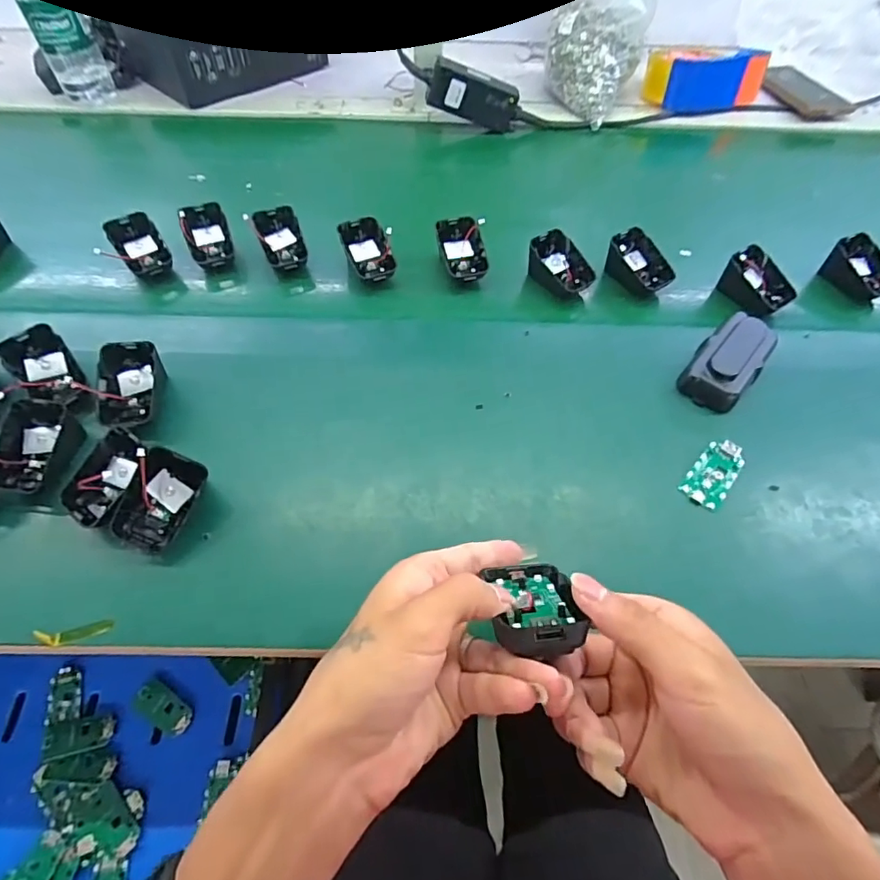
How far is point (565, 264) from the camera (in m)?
0.504
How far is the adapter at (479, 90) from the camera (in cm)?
67.1
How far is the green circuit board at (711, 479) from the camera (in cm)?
41.1
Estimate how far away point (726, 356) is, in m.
0.444
